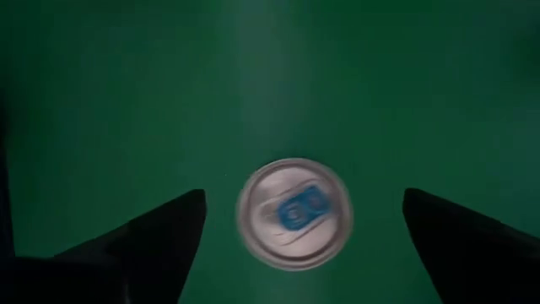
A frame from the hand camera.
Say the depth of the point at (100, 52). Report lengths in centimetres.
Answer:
27.6 cm
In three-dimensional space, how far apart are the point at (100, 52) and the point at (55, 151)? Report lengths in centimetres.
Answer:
11.3 cm
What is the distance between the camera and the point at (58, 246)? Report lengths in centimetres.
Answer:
28.3 cm
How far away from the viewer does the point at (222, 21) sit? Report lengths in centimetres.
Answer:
26.2 cm
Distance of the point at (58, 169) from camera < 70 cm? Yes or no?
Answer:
Yes
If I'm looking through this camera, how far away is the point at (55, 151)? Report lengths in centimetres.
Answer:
28.2 cm
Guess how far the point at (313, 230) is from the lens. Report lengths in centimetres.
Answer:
25.9 cm
